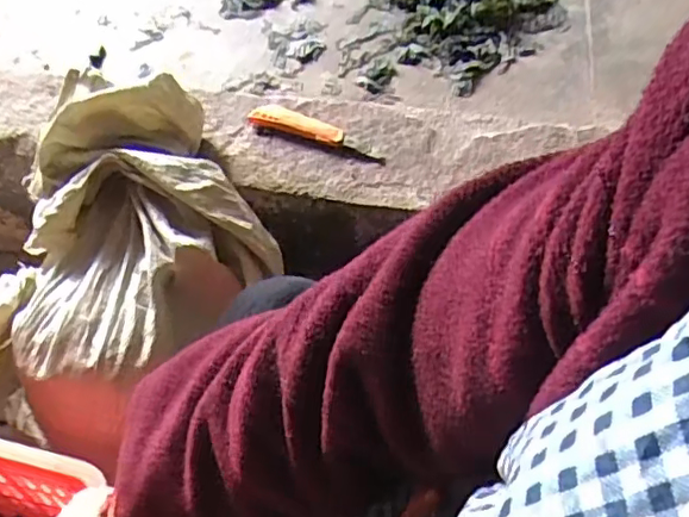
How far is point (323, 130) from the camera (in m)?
0.93
